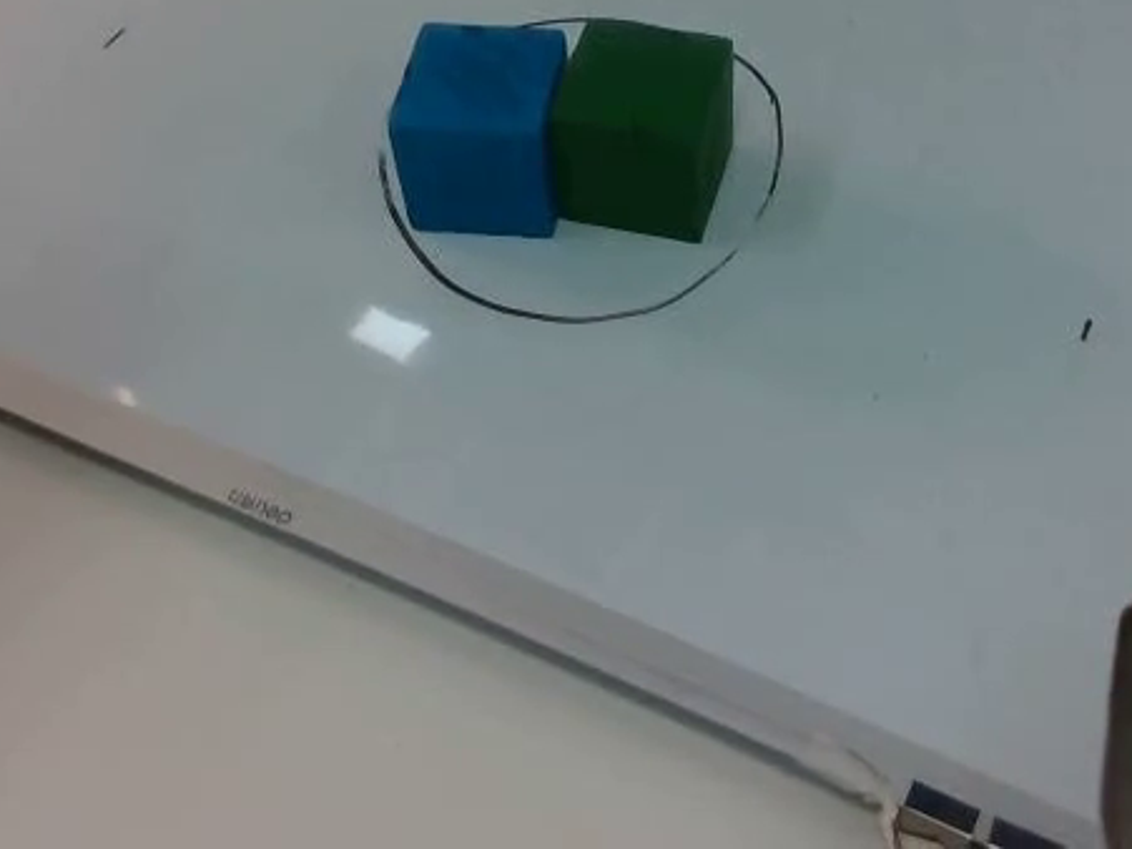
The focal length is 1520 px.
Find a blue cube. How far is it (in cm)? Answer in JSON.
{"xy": [468, 121], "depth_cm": 47.0}
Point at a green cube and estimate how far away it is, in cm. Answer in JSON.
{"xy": [638, 126], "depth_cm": 46.4}
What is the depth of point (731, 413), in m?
0.456
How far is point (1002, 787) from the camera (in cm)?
37.8
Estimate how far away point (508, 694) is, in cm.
40.4
